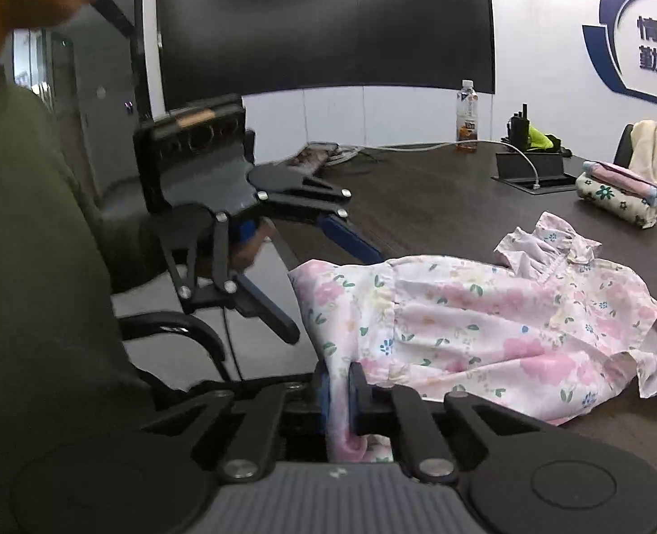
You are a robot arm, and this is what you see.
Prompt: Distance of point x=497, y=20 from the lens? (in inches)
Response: Estimated at 78.6 inches.

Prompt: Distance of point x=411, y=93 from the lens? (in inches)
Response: Estimated at 82.9 inches.

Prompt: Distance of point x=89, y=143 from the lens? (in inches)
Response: Estimated at 74.2 inches.

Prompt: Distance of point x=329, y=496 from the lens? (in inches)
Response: Estimated at 1.9 inches.

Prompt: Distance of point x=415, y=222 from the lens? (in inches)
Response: Estimated at 16.4 inches.

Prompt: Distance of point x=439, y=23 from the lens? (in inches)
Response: Estimated at 74.4 inches.

